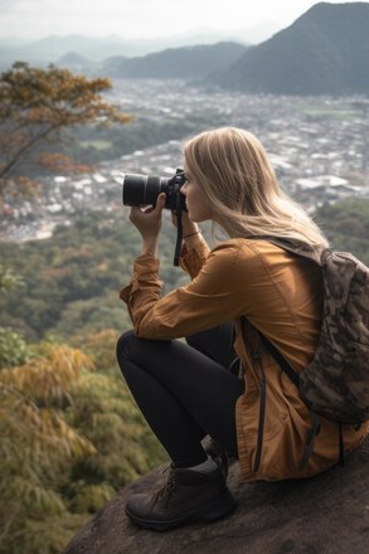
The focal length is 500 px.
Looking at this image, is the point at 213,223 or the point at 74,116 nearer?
the point at 213,223

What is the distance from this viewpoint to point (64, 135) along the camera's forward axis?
25.8 ft

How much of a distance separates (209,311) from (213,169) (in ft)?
1.59

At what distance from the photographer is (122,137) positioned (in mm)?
44452

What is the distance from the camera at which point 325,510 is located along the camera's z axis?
64.4 inches

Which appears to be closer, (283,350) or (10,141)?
(283,350)

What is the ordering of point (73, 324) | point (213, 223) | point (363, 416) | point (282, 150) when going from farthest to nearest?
1. point (282, 150)
2. point (73, 324)
3. point (213, 223)
4. point (363, 416)

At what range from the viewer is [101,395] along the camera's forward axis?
6.62 metres

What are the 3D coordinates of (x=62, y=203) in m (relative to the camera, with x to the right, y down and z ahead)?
(-9.45, -5.73, 39.28)

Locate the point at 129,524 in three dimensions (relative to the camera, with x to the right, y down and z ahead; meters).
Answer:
(-0.25, 1.11, 2.23)

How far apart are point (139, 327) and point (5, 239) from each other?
32617 mm

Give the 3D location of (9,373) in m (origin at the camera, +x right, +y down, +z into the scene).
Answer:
(-1.78, 0.98, 5.16)

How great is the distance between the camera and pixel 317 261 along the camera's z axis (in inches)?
61.2

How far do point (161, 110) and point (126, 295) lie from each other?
172 ft

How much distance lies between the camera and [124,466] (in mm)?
6233

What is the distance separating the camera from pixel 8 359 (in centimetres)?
561

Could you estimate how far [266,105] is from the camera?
46.2 meters

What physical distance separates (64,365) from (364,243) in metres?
17.7

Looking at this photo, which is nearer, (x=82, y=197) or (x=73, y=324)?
(x=73, y=324)

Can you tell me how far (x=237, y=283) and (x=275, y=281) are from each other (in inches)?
4.6

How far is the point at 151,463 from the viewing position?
7.26 m

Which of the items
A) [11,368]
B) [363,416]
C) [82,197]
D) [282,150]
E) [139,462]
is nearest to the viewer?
[363,416]

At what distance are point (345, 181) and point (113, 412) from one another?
81.9 ft
